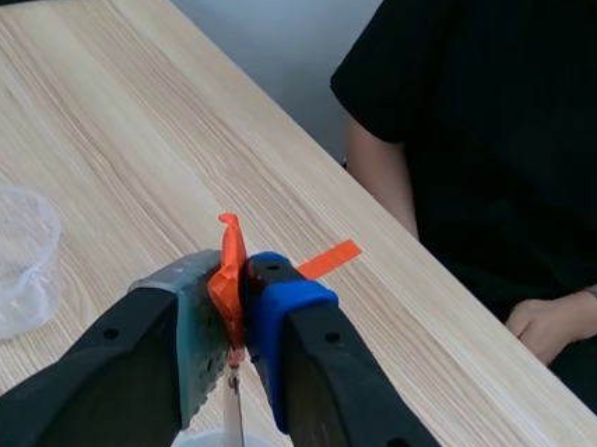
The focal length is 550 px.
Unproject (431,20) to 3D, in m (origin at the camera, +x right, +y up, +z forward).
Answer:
(0.139, 0.213, 0.589)

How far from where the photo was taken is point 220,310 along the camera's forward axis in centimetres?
12.0

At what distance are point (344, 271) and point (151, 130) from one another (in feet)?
0.842

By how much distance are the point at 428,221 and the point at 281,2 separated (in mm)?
439

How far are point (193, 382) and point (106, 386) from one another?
0.115 feet

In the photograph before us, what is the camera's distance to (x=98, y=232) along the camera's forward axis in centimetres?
49.4

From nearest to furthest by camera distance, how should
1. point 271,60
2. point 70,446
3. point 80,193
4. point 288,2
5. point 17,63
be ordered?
point 70,446 < point 80,193 < point 17,63 < point 288,2 < point 271,60

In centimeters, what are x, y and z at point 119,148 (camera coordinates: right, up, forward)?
(-18.4, 7.6, 56.4)

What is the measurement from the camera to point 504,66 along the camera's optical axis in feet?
1.858

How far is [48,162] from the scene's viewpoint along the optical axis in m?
0.531

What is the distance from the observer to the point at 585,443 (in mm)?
467

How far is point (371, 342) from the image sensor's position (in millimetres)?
484

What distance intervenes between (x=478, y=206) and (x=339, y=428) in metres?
0.626

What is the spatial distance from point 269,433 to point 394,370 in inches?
5.01

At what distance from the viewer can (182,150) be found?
583mm

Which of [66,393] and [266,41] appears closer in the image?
[66,393]

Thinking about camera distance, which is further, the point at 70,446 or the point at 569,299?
the point at 569,299

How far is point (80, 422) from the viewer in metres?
0.070

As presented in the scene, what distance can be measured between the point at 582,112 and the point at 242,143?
0.348 metres

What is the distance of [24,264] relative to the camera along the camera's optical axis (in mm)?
448

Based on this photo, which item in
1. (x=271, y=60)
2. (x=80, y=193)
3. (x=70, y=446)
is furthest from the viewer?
(x=271, y=60)

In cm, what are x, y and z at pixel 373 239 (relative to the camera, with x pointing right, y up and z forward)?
(7.7, -1.7, 56.4)

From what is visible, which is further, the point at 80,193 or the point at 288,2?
the point at 288,2
